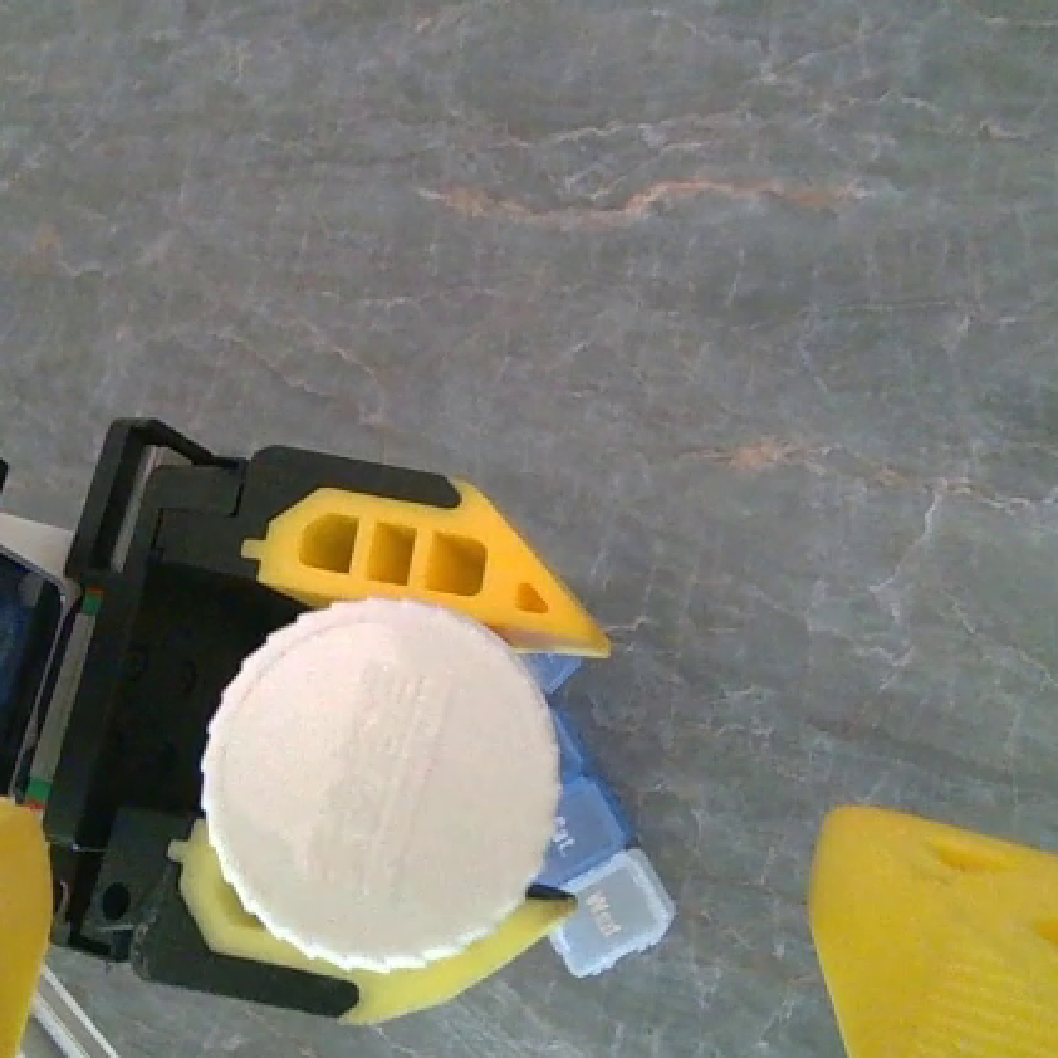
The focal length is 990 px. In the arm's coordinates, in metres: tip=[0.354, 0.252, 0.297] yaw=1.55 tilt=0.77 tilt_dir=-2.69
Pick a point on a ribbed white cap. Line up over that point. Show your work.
Ribbed white cap: at (380, 782)
Spot straight below the gripper: (484, 835)
Offset right in the picture ≈ -0.010 m
Offset up in the picture ≈ 0.006 m
Picture right, in the arm's axes = (cos(yaw), sin(yaw)) = (cos(1.55), sin(1.55)) = (0.021, 1.000)
Picture up, in the arm's axes = (-sin(yaw), cos(yaw)) = (-1.000, 0.021)
Move = offset right × picture right + offset up × picture up = -0.010 × (0.021, 1.000) + 0.006 × (-1.000, 0.021) = (-0.006, -0.010) m
Target = tip + move = (0.354, 0.252) + (-0.006, -0.010) = (0.348, 0.242) m
Distance to move = √((-0.006)² + (-0.010)²) = 0.012 m
Lined up already (within 0.02 m)? 0.012 < 0.02, so yes
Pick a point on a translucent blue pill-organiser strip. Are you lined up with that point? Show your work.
Translucent blue pill-organiser strip: at (614, 908)
Spot straight below the gripper: (484, 835)
Offset right in the picture ≈ -0.045 m, ignoring height (the point only appears right of the landing spot because of the viewpoint)
Offset up in the picture ≈ -0.055 m
Picture right, in the arm's axes = (cos(yaw), sin(yaw)) = (cos(1.55), sin(1.55)) = (0.021, 1.000)
Picture up, in the arm's axes = (-sin(yaw), cos(yaw)) = (-1.000, 0.021)
Move = offset right × picture right + offset up × picture up = -0.045 × (0.021, 1.000) + (-0.055) × (-1.000, 0.021) = (0.054, -0.046) m
Target = tip + move = (0.354, 0.252) + (0.054, -0.046) = (0.408, 0.206) m
Distance to move = √(0.054² + (-0.046)²) = 0.071 m
Lined up (within 0.02 m)? 0.071 ≥ 0.02, so no
